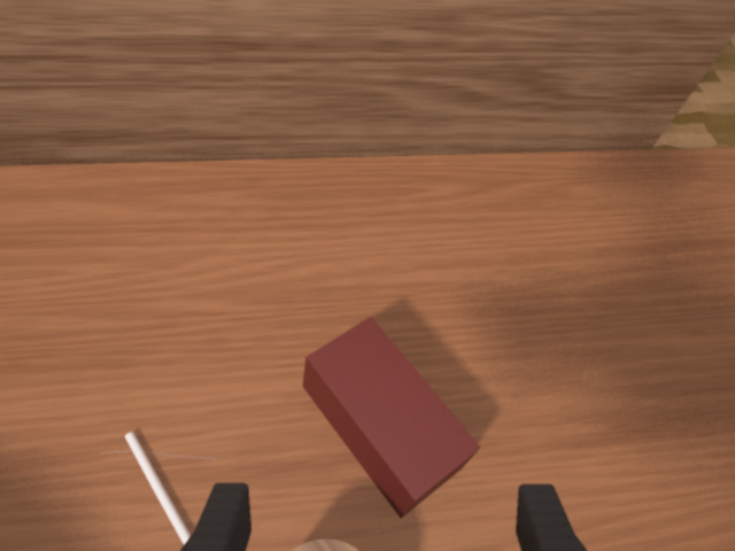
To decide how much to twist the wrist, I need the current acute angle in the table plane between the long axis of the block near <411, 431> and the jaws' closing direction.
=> 52 deg
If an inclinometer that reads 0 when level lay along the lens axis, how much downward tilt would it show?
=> 56 deg
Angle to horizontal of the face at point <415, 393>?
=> 0 deg
